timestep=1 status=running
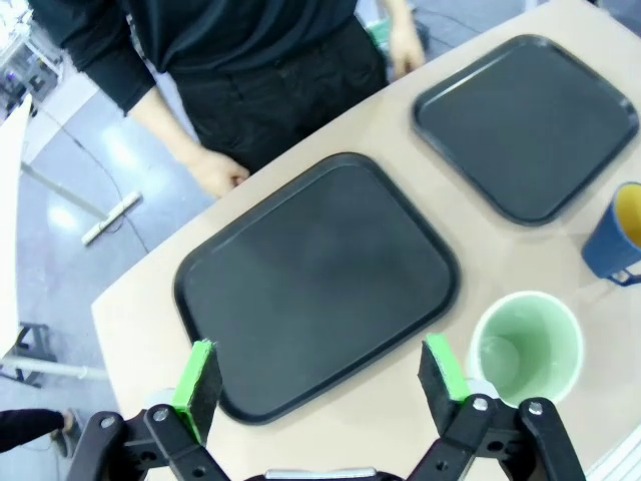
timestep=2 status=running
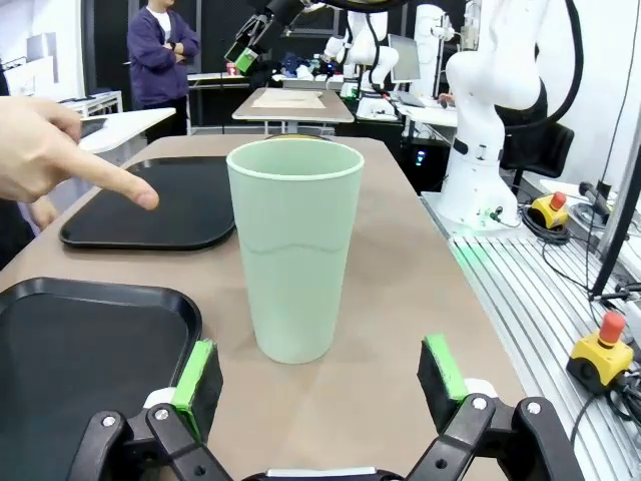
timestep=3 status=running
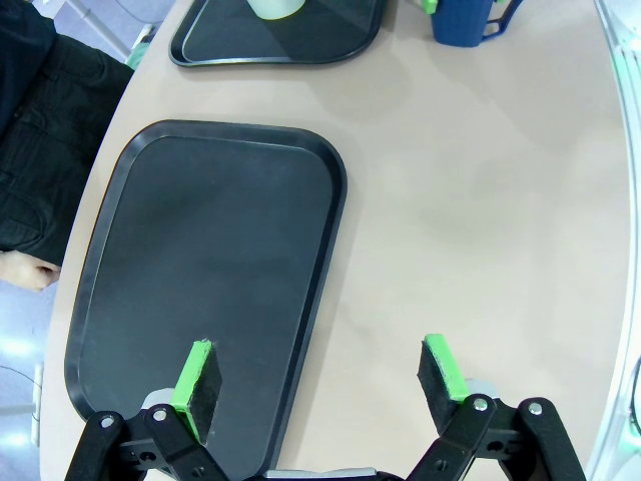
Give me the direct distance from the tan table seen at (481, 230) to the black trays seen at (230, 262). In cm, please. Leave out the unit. 21.9
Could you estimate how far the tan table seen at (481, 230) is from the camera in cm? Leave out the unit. 28.2
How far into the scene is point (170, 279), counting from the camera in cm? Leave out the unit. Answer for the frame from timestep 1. 52.4
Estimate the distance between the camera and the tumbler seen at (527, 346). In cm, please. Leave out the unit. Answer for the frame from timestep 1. 31.0
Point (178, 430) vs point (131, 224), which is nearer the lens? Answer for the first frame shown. point (178, 430)
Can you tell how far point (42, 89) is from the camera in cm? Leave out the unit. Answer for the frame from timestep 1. 306.0
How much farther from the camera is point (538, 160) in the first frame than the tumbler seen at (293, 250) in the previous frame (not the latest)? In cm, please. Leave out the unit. 21.0
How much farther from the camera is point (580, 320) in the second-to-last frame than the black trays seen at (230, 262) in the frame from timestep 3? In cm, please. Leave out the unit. 21.6
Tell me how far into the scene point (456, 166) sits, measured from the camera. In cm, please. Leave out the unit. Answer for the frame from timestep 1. 45.3
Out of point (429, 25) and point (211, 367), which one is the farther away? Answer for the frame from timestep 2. point (429, 25)
